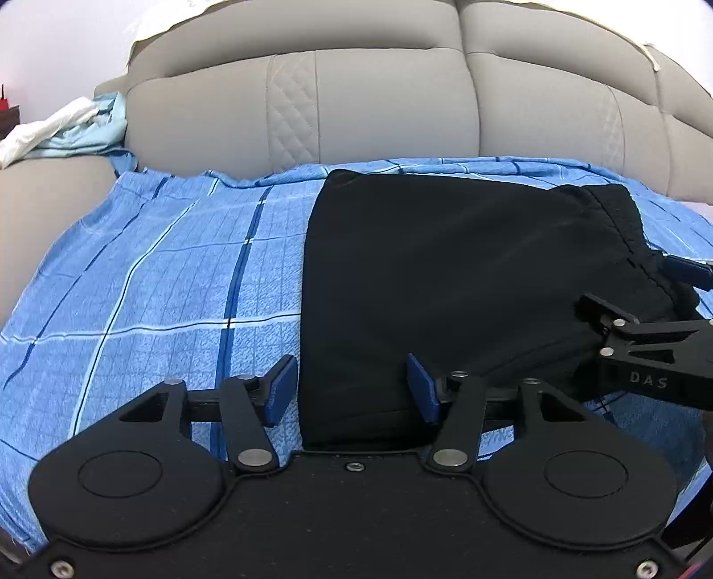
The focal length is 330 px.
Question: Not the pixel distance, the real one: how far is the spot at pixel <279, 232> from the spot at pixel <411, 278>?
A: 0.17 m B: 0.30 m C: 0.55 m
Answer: A

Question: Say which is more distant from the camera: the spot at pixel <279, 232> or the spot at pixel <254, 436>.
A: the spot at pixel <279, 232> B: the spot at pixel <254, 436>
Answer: A

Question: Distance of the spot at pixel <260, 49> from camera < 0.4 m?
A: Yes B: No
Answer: B

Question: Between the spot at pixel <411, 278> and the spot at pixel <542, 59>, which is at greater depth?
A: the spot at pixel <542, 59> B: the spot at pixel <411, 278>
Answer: A

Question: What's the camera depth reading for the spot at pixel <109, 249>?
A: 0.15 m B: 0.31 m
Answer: B

